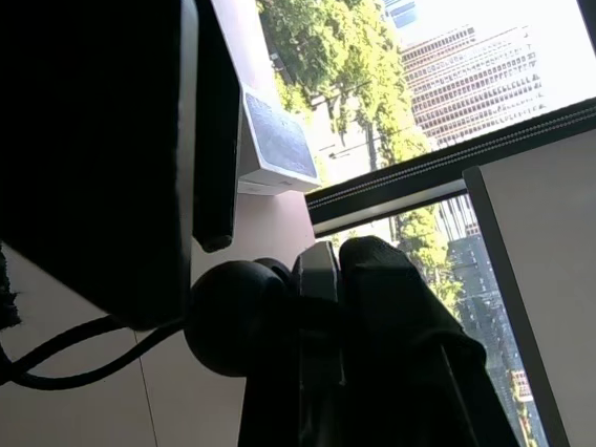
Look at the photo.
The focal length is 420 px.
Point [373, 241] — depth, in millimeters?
Approximately 88 mm.
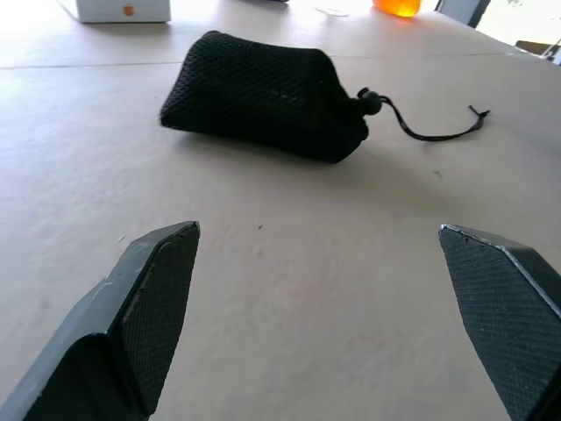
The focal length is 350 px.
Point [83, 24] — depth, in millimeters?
Approximately 341 mm.
